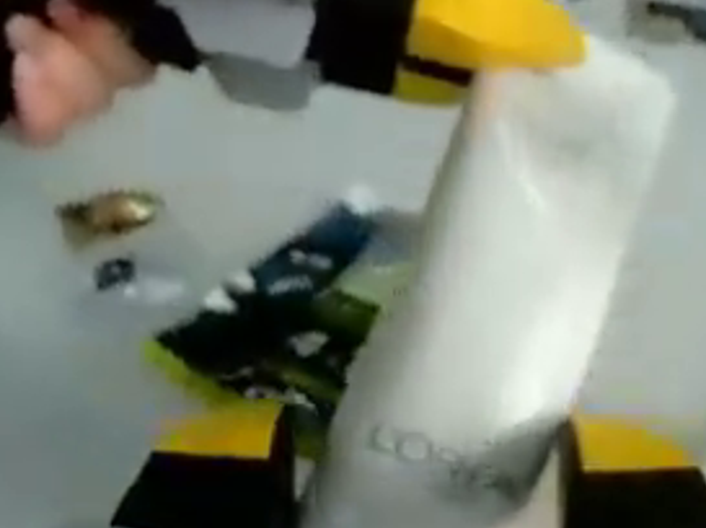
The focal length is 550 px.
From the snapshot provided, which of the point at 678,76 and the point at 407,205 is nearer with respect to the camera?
the point at 407,205

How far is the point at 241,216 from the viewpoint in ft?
1.019

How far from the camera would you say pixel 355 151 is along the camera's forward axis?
386 mm

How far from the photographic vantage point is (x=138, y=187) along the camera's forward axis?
1.138 ft

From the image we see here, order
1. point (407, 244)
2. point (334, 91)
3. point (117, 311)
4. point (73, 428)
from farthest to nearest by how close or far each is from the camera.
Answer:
1. point (334, 91)
2. point (407, 244)
3. point (117, 311)
4. point (73, 428)

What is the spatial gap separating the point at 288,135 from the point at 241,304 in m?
0.214

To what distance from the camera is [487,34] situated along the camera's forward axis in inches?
4.40

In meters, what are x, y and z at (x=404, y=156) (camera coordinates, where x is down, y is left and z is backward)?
(-0.074, -0.036, -0.372)

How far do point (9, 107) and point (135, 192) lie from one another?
21.0 cm

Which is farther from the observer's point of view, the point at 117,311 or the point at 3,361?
the point at 117,311

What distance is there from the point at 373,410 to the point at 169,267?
18.9 cm

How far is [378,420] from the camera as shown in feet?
0.343

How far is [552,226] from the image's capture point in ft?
0.365

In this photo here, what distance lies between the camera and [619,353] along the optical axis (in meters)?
0.200

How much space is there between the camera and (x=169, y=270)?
265 millimetres

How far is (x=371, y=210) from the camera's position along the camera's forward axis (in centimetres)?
30.7

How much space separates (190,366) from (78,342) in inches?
2.27

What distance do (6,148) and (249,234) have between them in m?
0.304

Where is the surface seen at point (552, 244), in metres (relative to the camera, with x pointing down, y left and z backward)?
(-0.003, -0.042, -0.111)

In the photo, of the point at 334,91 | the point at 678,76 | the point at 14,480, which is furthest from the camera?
the point at 678,76

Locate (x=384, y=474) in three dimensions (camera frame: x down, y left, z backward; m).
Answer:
(0.040, -0.005, -0.099)

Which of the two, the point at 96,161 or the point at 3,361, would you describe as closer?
the point at 3,361

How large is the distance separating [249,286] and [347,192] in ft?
0.347
